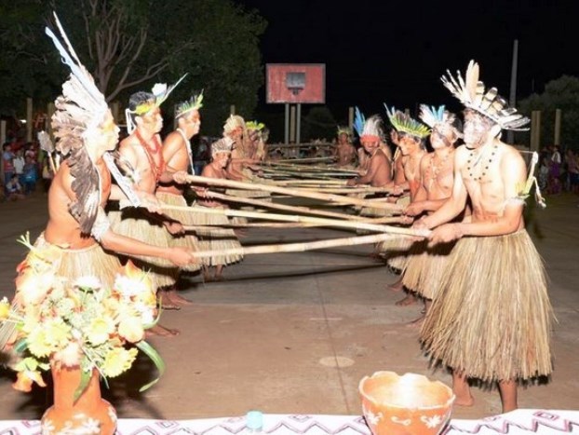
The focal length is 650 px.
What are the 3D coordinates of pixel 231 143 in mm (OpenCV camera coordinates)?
(-651, -823, 7254)

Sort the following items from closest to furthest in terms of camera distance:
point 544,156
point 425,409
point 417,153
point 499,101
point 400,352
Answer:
point 425,409, point 499,101, point 400,352, point 417,153, point 544,156

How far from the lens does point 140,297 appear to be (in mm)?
1878

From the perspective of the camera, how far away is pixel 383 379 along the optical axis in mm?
2080

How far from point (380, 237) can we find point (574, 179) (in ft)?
49.3

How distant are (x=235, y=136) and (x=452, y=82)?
5841mm

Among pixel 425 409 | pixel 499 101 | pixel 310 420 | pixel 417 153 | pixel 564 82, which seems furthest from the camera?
pixel 564 82

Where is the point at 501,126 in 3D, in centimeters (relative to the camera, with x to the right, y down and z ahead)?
(109, -47, 334)

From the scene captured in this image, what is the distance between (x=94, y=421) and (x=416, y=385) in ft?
3.23

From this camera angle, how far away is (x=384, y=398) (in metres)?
2.05

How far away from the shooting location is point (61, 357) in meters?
1.76

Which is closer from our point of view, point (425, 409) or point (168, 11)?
point (425, 409)

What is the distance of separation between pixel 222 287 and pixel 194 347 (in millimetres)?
1877

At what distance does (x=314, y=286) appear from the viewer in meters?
6.49

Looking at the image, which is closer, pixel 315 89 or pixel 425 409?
pixel 425 409

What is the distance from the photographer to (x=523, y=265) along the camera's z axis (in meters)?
3.35

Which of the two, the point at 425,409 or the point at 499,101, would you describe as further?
the point at 499,101

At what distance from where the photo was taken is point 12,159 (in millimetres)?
13367

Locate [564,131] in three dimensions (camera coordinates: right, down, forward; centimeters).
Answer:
(965, -300, 2273)

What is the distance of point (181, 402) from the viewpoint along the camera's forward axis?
3.63m

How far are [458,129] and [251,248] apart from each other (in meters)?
2.70

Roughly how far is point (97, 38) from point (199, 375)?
629 inches

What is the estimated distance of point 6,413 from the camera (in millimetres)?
3449
